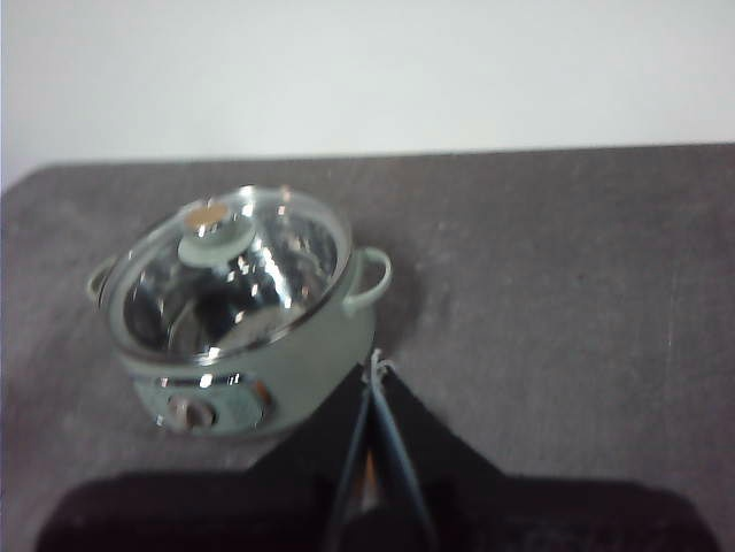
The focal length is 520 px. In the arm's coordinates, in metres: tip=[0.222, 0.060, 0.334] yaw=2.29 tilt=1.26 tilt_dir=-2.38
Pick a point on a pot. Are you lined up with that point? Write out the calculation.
Pot: at (277, 381)
Going straight down, the gripper lands: below the image
Gap right in the image ≈ -0.111 m
Gap up in the image ≈ 0.186 m
Image right, in the arm's axes = (cos(yaw), sin(yaw)) = (cos(2.29), sin(2.29)) = (-0.659, 0.752)
Image up, in the arm's axes = (-sin(yaw), cos(yaw)) = (-0.752, -0.659)
Move = gap right * image right + gap up * image up = -0.111 * (-0.659, 0.752) + 0.186 * (-0.752, -0.659) = (-0.067, -0.206) m
Target = tip + move = (0.222, 0.060) + (-0.067, -0.206) = (0.155, -0.146) m
Distance to move = sqrt((-0.067)^2 + (-0.206)^2) = 0.217 m
Lined up (within 0.02 m)? 0.217 >= 0.02, so no
